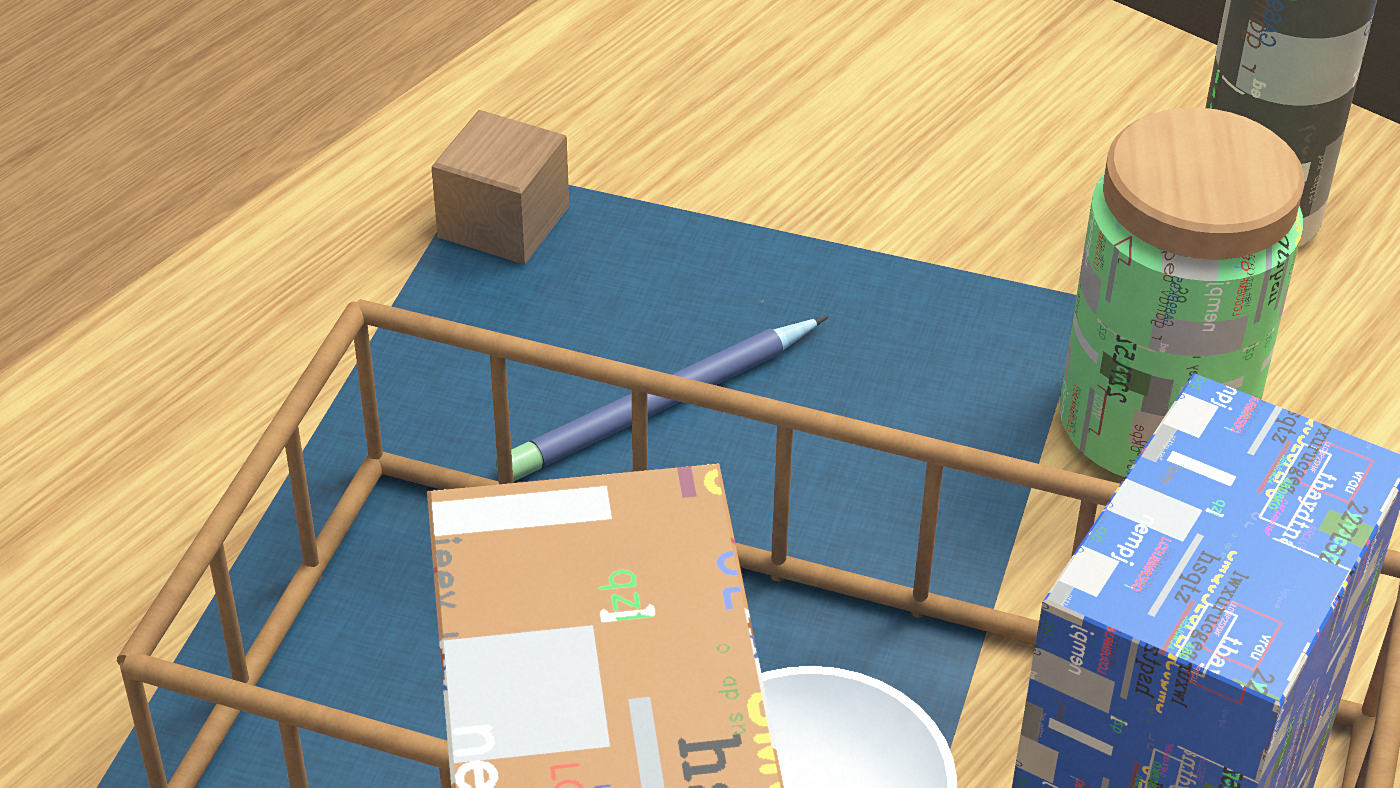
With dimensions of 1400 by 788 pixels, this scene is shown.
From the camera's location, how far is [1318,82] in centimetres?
89.2

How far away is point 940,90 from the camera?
1.03 meters

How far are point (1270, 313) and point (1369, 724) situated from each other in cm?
13.9

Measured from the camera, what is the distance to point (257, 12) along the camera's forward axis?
2.25 m

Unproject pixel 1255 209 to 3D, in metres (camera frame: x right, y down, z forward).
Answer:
(0.179, -0.059, 0.785)

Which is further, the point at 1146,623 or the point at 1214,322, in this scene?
the point at 1214,322

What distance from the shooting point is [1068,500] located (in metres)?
0.86

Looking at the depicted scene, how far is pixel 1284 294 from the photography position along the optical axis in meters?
0.82

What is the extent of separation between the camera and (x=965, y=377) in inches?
35.58

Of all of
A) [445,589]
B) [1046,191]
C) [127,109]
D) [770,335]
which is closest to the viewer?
[445,589]

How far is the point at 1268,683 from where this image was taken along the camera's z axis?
23.48 inches

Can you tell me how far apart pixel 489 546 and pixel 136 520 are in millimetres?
424

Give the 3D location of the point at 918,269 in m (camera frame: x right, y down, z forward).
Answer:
(0.085, -0.048, 0.946)

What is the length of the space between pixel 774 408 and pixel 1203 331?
148 mm

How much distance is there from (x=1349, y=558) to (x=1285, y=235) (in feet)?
0.66

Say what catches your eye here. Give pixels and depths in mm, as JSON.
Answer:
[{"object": "jar", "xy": [1178, 274], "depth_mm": 792}]

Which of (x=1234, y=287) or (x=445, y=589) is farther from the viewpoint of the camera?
(x=1234, y=287)

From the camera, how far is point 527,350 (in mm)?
795
